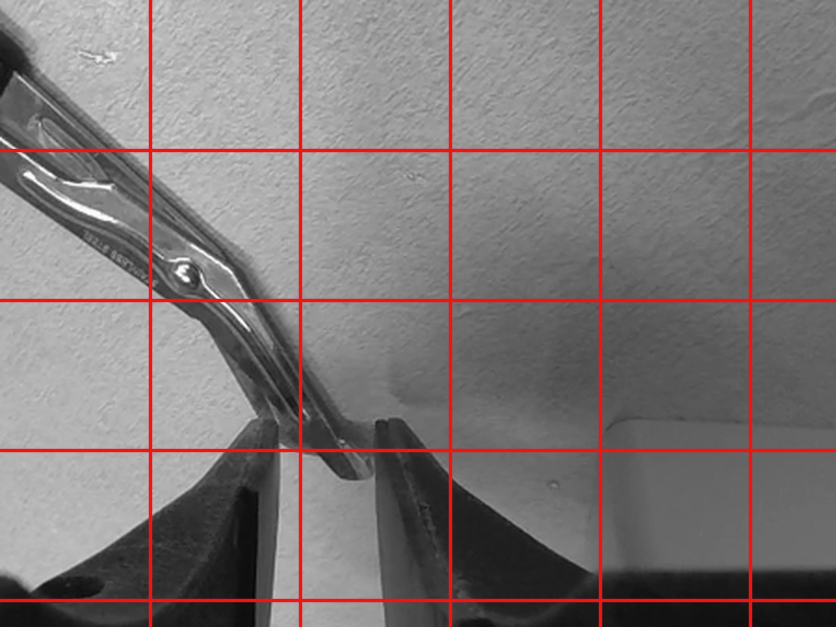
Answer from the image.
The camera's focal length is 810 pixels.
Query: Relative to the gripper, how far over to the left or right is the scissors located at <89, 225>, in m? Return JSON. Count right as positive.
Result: {"right_m": -0.042}
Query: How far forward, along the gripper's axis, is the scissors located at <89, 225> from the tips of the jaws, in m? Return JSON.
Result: {"estimate_m": 0.026}
